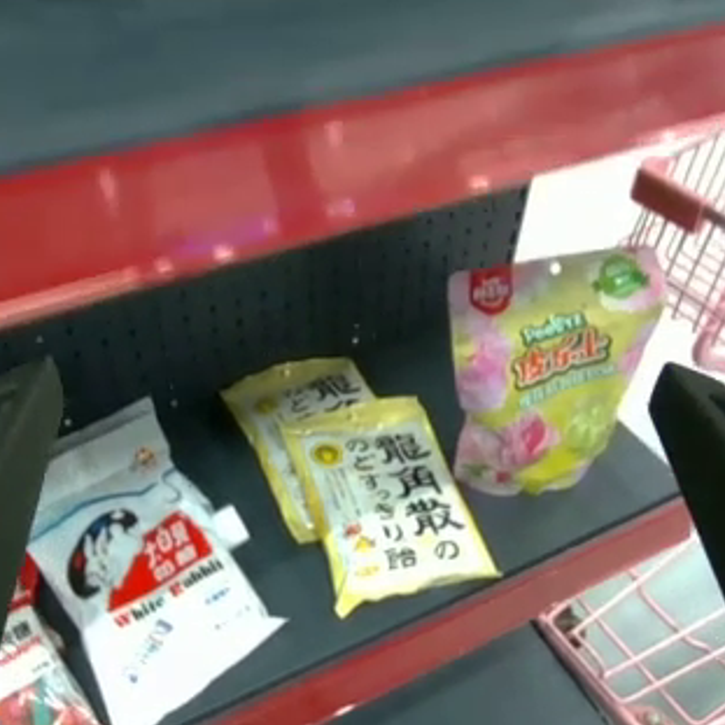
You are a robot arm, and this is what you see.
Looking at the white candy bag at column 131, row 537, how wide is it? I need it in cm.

Close to 14.0 cm.

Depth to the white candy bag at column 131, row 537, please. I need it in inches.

22.4 in, roughly.

